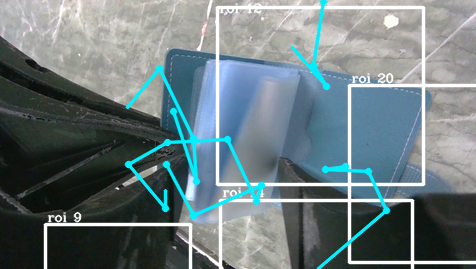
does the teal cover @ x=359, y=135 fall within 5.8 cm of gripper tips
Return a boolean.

False

